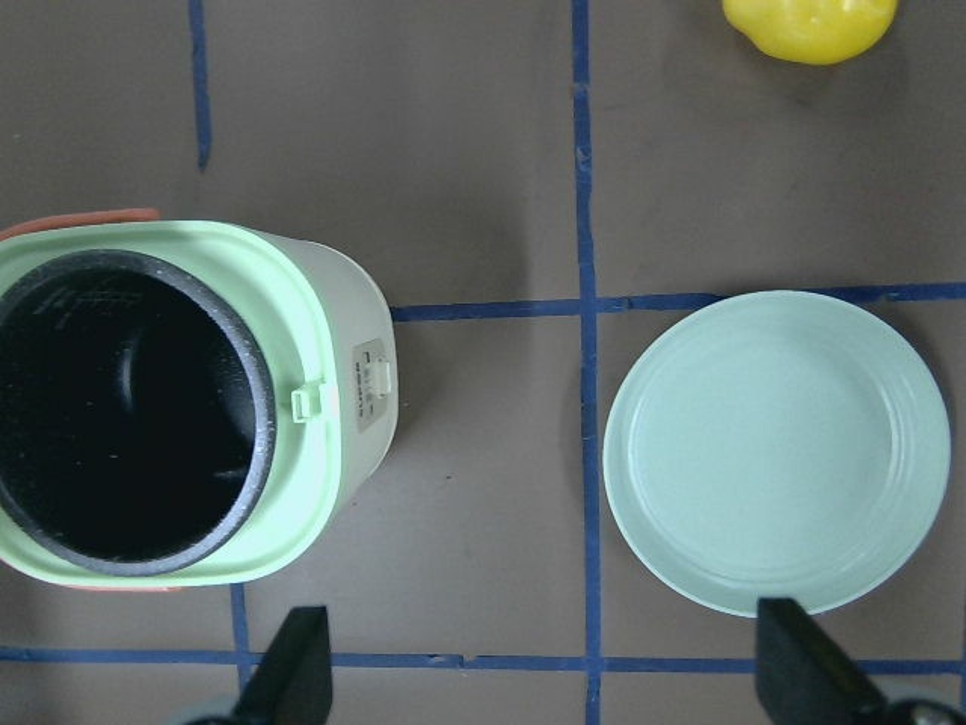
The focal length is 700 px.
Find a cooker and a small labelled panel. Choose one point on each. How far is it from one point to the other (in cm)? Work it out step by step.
Cooker: at (166, 407), depth: about 41.2 cm
Small labelled panel: at (366, 385), depth: about 34.6 cm
Offset across the image: about 13.1 cm
Depth offset = 41.2 - 34.6 = 6.6 cm
Distance = sqrt(offset across the image^2 + depth offset^2) = sqrt(13.1^2 + 6.6^2) = 14.7 cm
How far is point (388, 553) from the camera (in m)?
0.474
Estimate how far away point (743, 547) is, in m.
0.441
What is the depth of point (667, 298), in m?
0.436
